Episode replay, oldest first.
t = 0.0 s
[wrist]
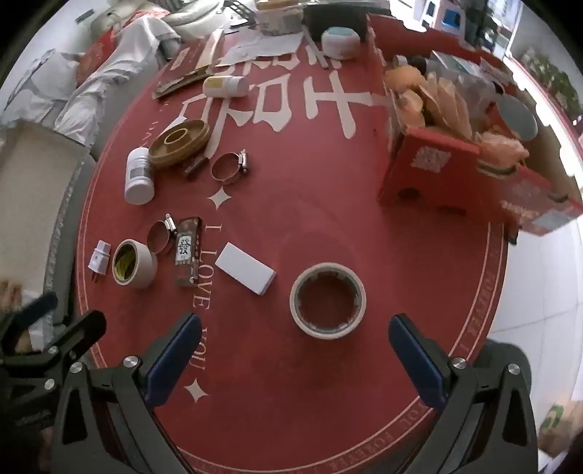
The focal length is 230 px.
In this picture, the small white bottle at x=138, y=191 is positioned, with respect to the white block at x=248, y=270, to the left.
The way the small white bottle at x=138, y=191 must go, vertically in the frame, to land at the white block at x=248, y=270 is down.
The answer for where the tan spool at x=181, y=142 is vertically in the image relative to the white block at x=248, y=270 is up.
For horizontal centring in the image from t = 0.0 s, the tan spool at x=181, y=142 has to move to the right.
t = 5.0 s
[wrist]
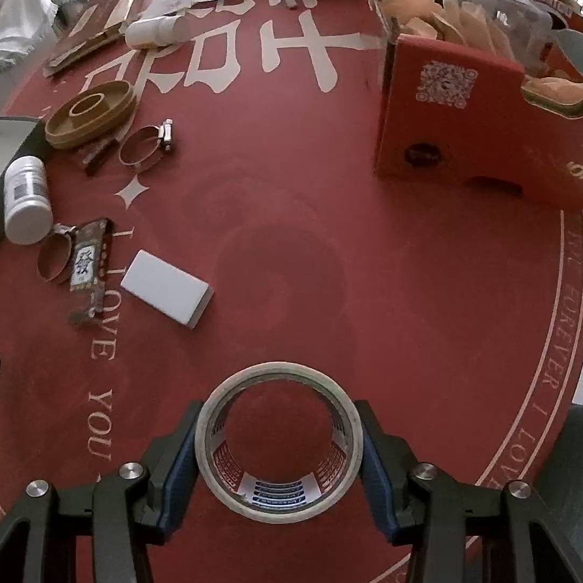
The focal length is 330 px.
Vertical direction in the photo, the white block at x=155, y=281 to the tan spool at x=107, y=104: up.
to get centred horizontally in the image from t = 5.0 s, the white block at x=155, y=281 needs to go right.
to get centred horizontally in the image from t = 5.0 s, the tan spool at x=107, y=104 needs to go right.
